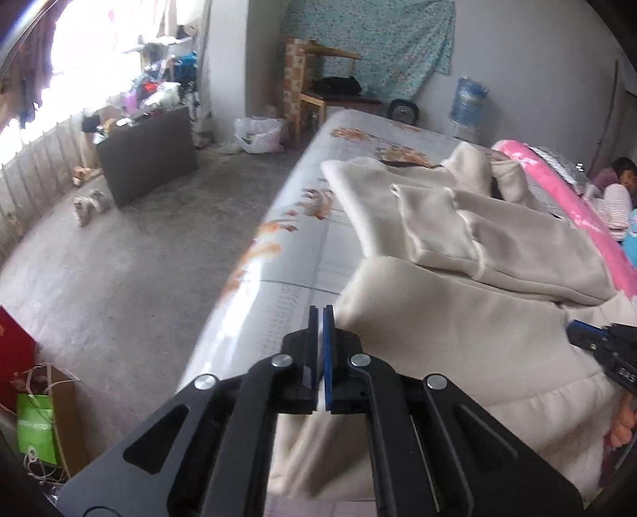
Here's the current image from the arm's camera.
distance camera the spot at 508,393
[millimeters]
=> 104
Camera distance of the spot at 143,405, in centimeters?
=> 42.4
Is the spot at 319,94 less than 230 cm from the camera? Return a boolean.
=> True
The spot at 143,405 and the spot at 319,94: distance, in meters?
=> 1.582
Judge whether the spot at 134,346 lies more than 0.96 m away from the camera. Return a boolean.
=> False
